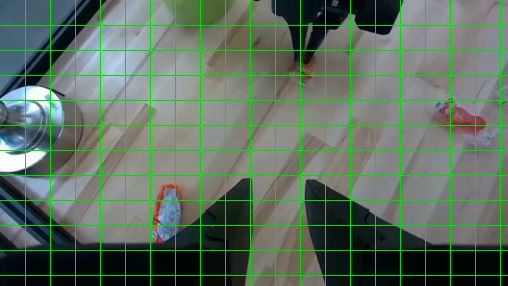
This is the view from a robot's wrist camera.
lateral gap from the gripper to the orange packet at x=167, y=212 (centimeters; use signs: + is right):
-11.8
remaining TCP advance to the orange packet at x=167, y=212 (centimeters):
16.9
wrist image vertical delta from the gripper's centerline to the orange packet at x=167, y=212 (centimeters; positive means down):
+12.8
